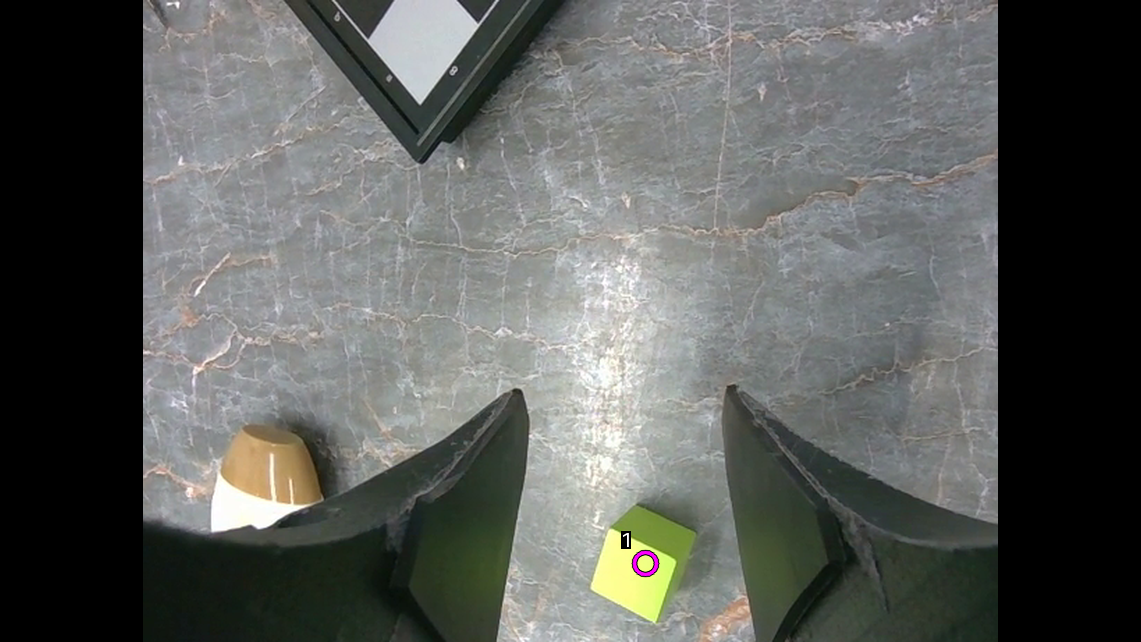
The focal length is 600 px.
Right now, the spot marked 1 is 7.4 centimeters from the gripper tips.
